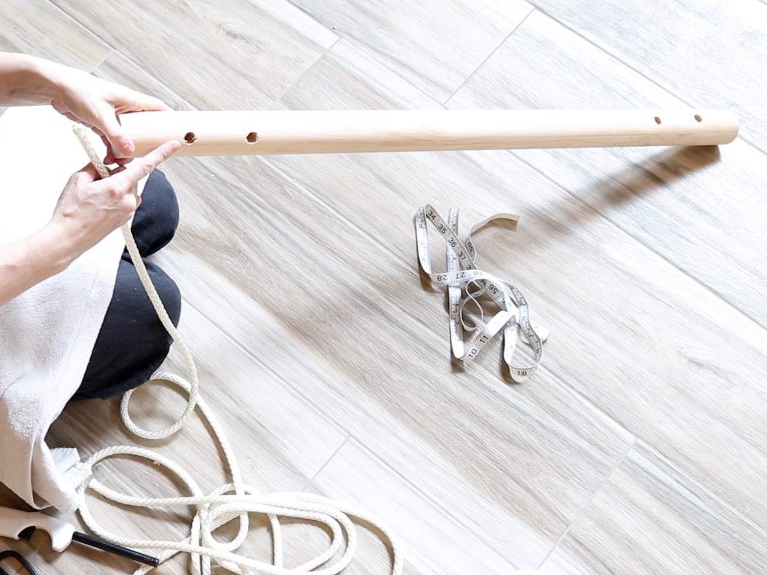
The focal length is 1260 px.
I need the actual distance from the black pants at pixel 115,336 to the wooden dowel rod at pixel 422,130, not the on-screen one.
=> 0.48 m
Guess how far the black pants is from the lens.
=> 1.63 m
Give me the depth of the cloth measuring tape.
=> 1.83 m
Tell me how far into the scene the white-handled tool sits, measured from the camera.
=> 1.67 m
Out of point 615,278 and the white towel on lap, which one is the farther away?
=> point 615,278
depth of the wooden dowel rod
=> 1.65 m
